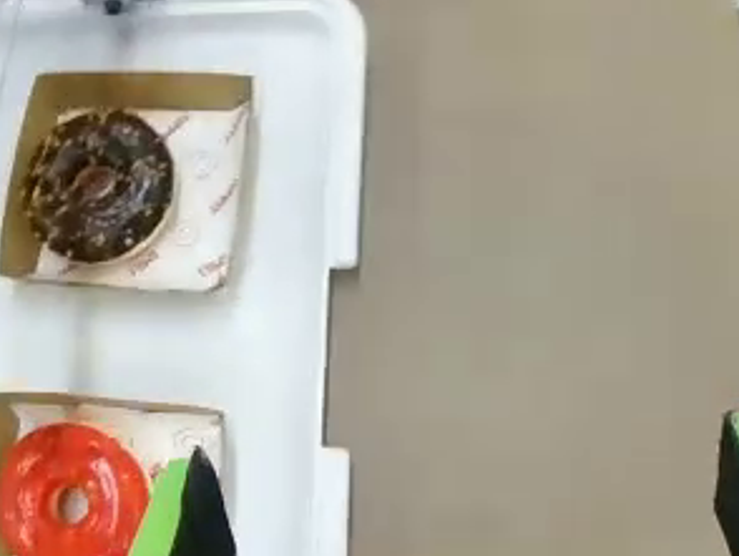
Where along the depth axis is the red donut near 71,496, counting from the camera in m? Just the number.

0.479

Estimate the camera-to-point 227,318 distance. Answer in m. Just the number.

0.511

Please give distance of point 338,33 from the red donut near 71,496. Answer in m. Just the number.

0.308

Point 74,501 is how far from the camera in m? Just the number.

0.480

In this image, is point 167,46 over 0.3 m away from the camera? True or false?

True

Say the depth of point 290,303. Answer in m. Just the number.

0.509

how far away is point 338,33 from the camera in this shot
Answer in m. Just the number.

0.528

